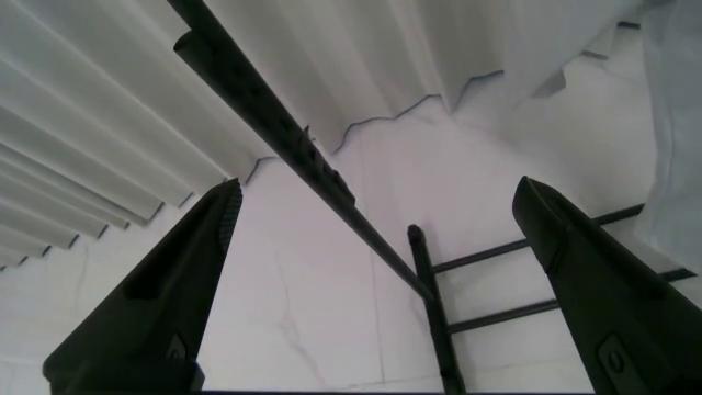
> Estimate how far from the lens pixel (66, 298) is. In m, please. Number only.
1.514
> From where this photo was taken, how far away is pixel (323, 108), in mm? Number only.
1143
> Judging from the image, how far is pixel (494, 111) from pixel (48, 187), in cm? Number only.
162.0
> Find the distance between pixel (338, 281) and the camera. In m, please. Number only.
0.990
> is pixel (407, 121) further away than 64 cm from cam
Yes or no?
Yes
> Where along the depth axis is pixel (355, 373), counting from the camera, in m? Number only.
0.842
